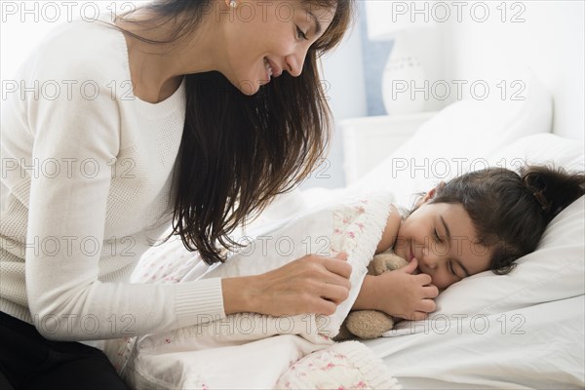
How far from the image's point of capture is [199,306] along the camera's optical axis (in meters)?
0.97

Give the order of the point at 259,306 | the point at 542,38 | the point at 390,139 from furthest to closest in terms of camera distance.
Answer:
1. the point at 390,139
2. the point at 542,38
3. the point at 259,306

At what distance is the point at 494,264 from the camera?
1169 mm

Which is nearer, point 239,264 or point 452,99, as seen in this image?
point 239,264

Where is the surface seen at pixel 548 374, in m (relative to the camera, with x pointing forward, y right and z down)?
(0.92, 0.39, 0.27)

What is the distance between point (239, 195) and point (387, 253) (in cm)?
33

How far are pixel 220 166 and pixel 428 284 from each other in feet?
1.54

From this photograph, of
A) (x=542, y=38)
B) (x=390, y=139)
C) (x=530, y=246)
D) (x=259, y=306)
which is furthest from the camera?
(x=390, y=139)

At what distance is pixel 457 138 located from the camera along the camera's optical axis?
1985 millimetres

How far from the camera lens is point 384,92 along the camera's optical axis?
3146mm

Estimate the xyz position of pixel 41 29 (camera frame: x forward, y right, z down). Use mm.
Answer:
(2730, -1125, -740)

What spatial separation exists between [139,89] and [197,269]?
372 mm

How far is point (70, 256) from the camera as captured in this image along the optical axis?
35.9 inches

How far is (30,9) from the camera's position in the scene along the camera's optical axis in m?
2.70

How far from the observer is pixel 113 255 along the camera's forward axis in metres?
1.13

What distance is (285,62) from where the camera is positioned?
1.09m

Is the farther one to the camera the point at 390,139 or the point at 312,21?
the point at 390,139

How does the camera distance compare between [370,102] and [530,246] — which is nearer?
[530,246]

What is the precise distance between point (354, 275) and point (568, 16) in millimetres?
1079

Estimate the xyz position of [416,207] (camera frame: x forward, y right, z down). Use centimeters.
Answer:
(135, 27, 3)

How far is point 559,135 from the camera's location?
1812 millimetres

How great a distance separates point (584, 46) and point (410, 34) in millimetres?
1798

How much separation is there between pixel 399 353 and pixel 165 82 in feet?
2.06
